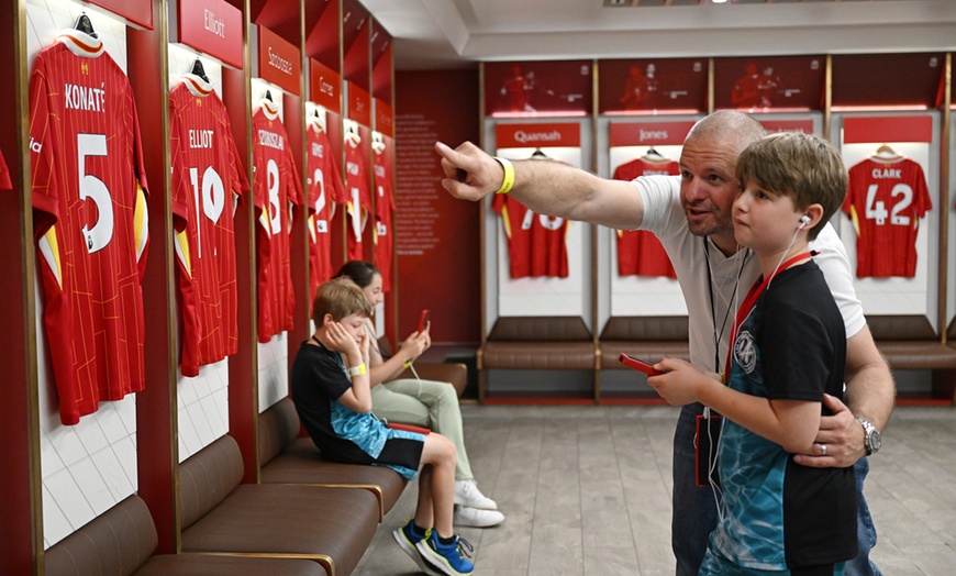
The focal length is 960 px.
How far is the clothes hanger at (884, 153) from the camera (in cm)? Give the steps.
Endpoints: (871, 156), (901, 156)
Real span: about 23.3 cm
Apparent span = 901 - 871 = 30 px
Distance = focal length * real span / apparent span = 960 * 23.3 / 30 = 745.6 cm
